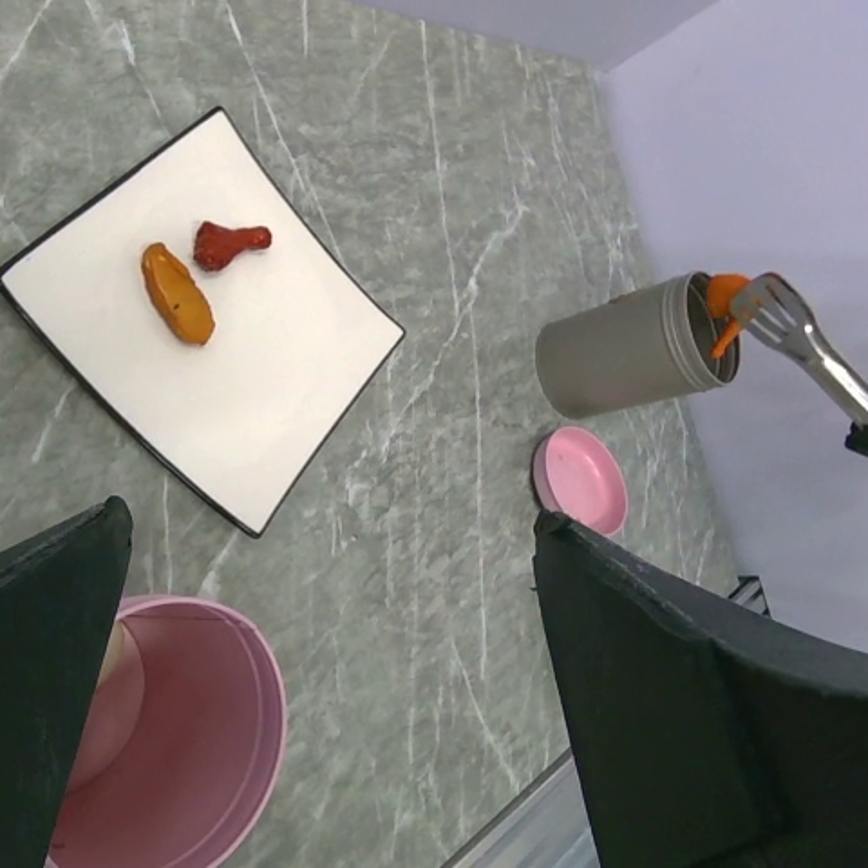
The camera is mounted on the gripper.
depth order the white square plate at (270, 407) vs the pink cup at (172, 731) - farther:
white square plate
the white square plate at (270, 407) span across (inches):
8.5
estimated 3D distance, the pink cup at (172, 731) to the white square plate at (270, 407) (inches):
8.4
